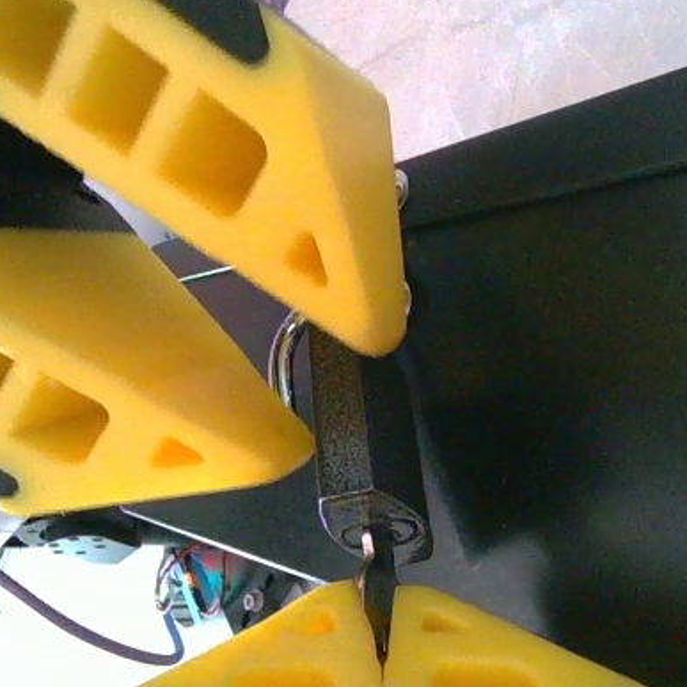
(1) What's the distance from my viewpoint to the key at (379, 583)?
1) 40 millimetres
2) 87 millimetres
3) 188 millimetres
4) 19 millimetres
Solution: 2) 87 millimetres
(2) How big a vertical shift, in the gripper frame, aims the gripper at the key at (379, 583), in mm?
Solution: up by 9 millimetres
